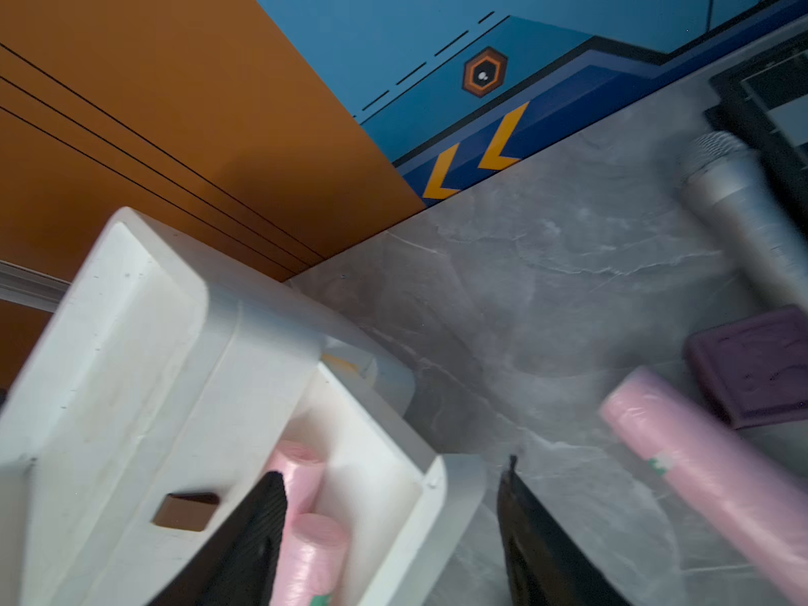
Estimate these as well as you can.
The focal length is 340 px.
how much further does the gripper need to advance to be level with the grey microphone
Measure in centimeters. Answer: Around 19.9 centimeters to go.
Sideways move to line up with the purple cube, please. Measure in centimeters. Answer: My estimate is 22.6 centimeters right.
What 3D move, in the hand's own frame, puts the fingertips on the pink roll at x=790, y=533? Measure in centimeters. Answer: Go 21.4 centimeters right, 9.9 centimeters down and 4.9 centimeters forward.
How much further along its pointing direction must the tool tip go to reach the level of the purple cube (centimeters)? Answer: Something like 10.1 centimeters.
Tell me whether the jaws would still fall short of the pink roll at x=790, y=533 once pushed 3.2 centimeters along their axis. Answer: Yes.
